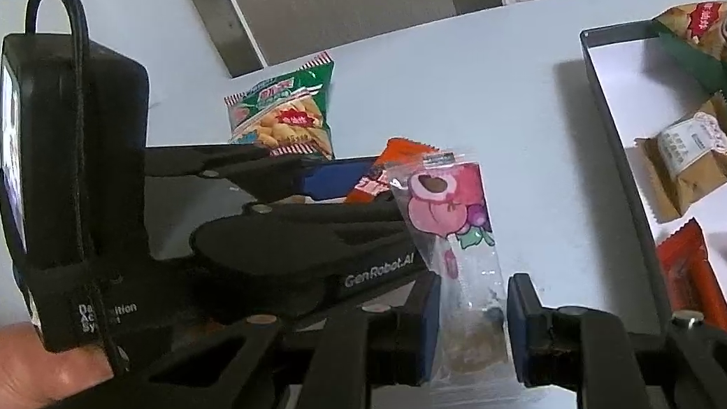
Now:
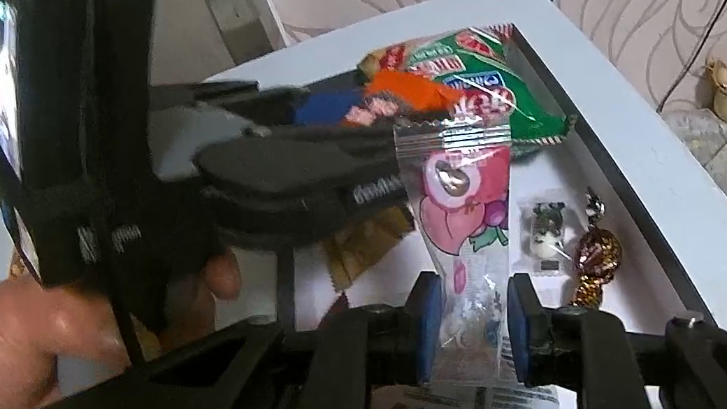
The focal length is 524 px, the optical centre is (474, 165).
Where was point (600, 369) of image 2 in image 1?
on the gripper
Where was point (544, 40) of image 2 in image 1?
out of view
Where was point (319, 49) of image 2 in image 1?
[568, 5]
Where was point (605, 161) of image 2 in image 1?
out of view
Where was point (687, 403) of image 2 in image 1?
on the gripper
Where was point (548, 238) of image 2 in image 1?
out of view
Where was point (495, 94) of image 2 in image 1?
out of view
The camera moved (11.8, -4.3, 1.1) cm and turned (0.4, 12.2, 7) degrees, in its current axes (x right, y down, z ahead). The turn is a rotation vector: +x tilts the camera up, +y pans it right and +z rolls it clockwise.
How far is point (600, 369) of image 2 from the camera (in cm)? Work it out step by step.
In image 1: it moves with the camera, so can't triangulate
Depth by eye: about 7.4 cm
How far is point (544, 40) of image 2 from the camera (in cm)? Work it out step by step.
In image 1: out of view, so can't triangulate
Depth by eye: about 41.5 cm
